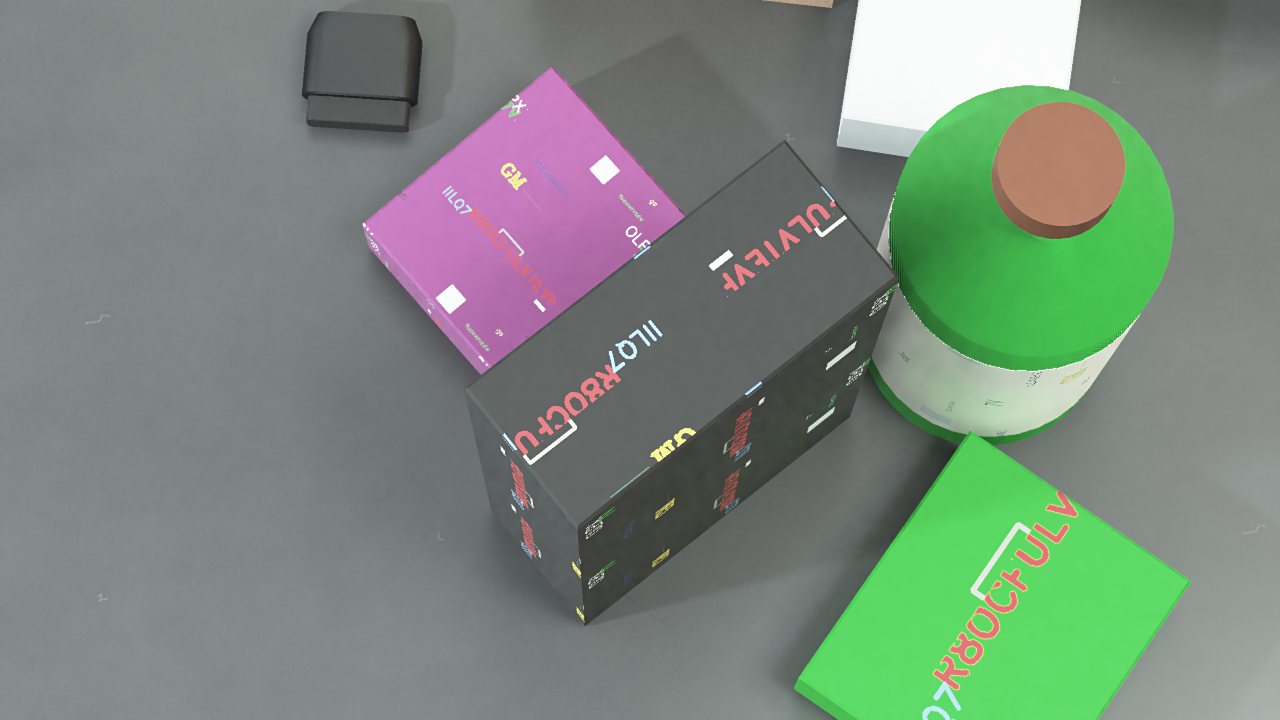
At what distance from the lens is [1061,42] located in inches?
38.34

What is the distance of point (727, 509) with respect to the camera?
96.9 centimetres

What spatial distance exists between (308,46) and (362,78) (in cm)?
1.9

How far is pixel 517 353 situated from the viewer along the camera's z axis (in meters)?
0.805

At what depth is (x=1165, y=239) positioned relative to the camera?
86.2cm

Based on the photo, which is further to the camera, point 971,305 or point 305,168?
point 305,168

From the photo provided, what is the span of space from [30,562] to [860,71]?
270 mm

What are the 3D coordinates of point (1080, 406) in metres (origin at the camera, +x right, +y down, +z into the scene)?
(0.125, 0.013, 0.985)

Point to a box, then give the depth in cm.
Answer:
(519, 221), 96.4 cm

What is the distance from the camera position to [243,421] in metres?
0.983

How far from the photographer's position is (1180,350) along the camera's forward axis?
989 millimetres

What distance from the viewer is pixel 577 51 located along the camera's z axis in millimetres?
1005

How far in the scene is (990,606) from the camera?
3.102 ft

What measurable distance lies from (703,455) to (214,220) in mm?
217

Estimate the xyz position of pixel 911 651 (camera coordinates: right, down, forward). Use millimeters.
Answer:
(73, 79, 943)

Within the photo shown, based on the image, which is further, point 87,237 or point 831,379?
point 87,237

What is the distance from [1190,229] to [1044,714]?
0.152 metres
